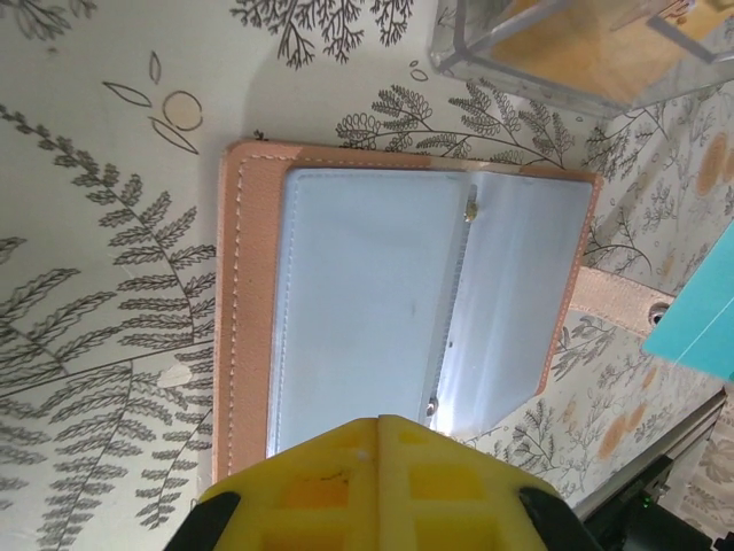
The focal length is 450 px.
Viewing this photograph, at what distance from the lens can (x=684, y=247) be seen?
0.972ft

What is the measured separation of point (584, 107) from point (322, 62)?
11.6cm

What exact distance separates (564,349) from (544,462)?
82 mm

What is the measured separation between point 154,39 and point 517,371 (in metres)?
0.168

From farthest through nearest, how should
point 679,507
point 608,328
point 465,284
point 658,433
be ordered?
point 679,507
point 658,433
point 608,328
point 465,284

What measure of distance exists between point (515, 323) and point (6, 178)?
15.7cm

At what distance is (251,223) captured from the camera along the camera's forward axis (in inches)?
3.72

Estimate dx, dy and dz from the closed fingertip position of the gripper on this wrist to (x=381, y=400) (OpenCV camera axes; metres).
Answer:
(0.001, 0.003, 0.042)

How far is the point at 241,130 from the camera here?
94 millimetres

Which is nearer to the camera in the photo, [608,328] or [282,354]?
[282,354]

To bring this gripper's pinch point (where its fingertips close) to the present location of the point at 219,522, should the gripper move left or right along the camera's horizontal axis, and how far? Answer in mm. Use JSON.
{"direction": "left", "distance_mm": 21}

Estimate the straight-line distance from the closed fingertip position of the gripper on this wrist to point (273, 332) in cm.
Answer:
3.5

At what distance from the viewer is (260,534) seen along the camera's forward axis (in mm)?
57

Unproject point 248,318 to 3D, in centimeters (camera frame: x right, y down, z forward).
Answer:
(-2.8, 1.0, 10.2)

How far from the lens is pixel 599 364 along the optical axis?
0.881 ft

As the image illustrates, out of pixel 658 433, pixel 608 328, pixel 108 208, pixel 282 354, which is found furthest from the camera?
pixel 658 433

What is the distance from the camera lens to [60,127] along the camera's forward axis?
7.5 centimetres

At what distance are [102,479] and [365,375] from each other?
0.068m

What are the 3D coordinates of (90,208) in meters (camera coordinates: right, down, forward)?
(-0.052, -0.013, 0.082)

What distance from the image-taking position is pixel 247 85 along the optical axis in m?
0.092

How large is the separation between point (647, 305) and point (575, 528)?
159mm

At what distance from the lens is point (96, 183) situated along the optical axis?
0.081 m

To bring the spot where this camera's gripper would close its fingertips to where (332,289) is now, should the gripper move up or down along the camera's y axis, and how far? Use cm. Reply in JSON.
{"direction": "up", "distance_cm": 3.1}

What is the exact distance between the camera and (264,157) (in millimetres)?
92

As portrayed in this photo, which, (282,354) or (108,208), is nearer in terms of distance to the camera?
(108,208)

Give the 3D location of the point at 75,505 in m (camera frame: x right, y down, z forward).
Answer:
(-0.066, 0.051, 0.098)
